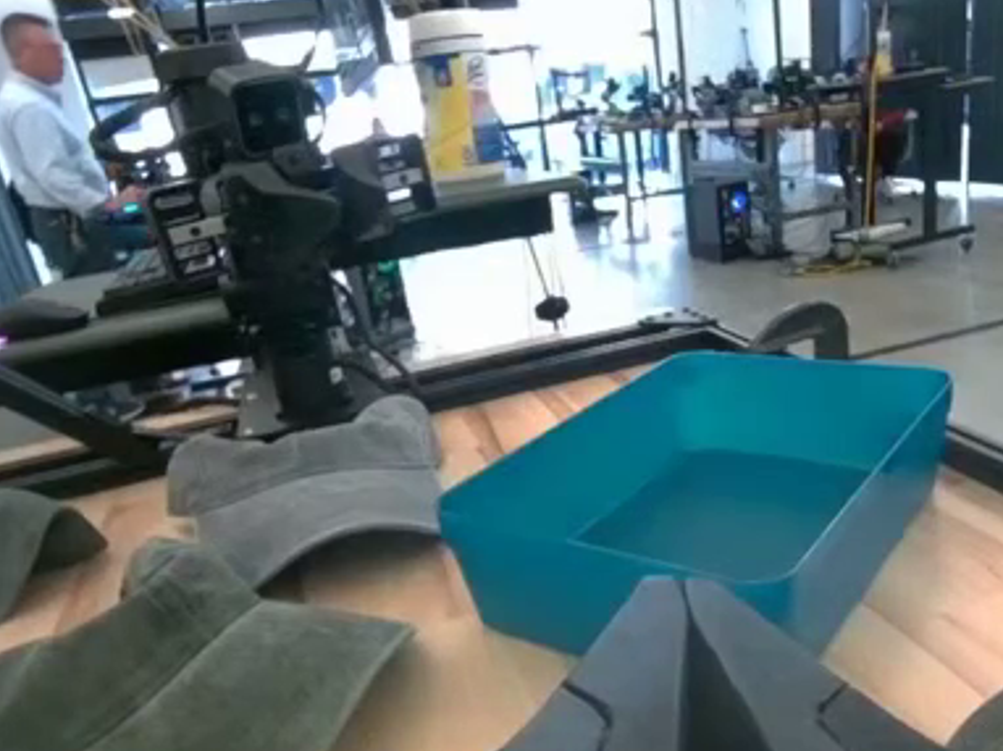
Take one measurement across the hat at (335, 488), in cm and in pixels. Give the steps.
True size ≈ 14.9 cm
Edges: (195, 518), (437, 467)
Apparent size = sqrt((437 - 195)^2 + (518 - 467)^2) = 247 px
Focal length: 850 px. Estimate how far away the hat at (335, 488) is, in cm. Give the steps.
Distance from the camera = focal length * true size / apparent size = 850 * 14.9 / 247 = 51.3 cm
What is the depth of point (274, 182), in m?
0.504
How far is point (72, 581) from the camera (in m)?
0.530
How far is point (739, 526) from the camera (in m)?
0.493
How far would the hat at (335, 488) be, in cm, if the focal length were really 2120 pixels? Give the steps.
Distance from the camera = focal length * true size / apparent size = 2120 * 14.9 / 247 = 127.9 cm
